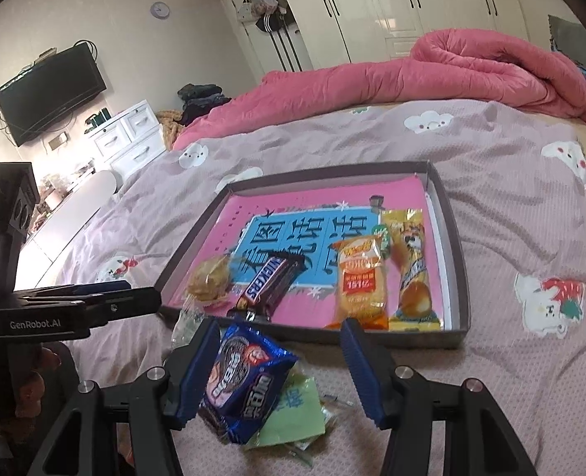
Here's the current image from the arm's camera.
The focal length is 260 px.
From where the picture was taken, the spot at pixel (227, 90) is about 255.2 cm away.
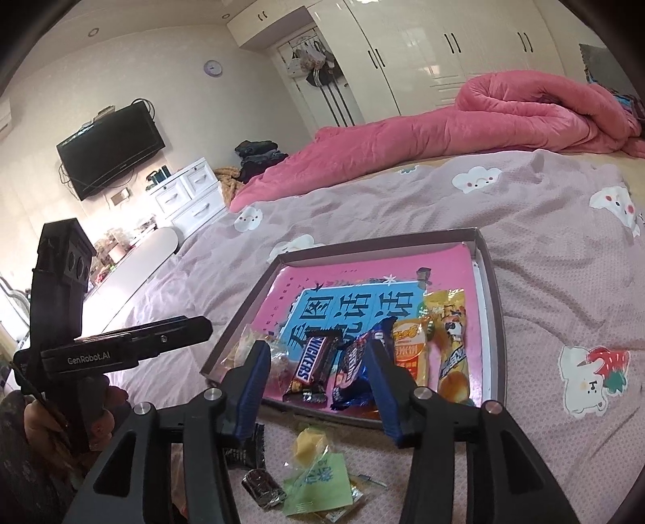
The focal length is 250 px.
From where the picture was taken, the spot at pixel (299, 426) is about 19.8 cm away.
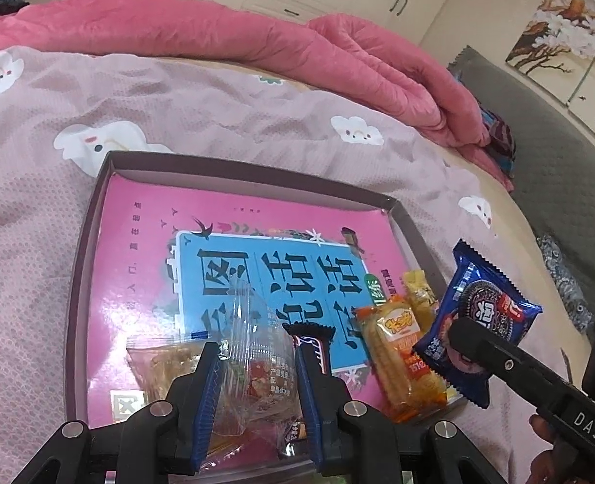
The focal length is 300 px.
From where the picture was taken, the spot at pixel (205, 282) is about 19.2 cm away.
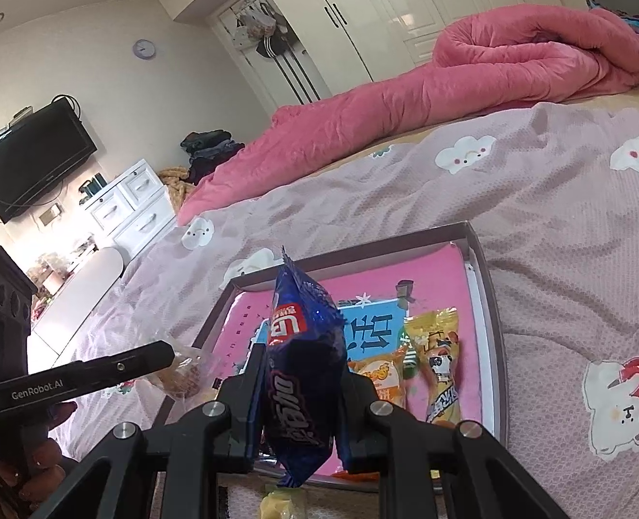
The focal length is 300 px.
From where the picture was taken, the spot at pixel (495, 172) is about 31.0 cm away.
